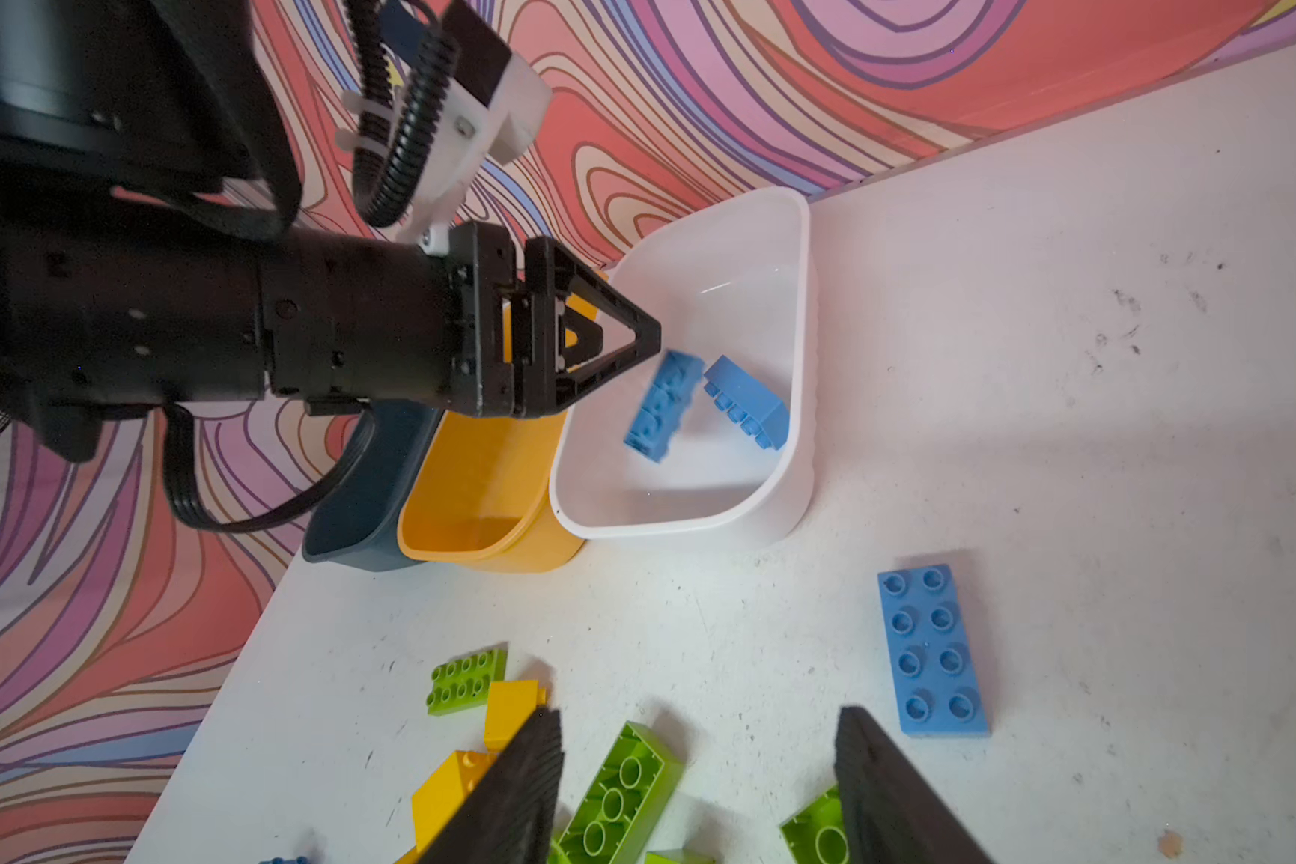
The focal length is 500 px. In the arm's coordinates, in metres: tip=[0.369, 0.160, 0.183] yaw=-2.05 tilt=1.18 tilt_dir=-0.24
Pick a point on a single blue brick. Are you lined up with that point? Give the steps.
Single blue brick: at (929, 650)
Where the gripper would land if it went straight down: (885, 801)
Error right in the image ~ 0.034 m
Error up in the image ~ 0.048 m
Image right, in the arm's axes = (cos(yaw), sin(yaw)) = (cos(-2.05), sin(-2.05)) = (-0.461, -0.887)
Image up, in the arm's axes = (-sin(yaw), cos(yaw)) = (0.887, -0.461)
Move = error right * image right + error up * image up = 0.034 * (-0.461, -0.887) + 0.048 * (0.887, -0.461) = (0.027, -0.052) m
New position = tip + move = (0.369, 0.160) + (0.027, -0.052) = (0.396, 0.108) m
Length of the move = sqrt(0.027**2 + (-0.052)**2) = 0.059 m
Lined up (within 0.02 m)? 0.059 >= 0.02, so no
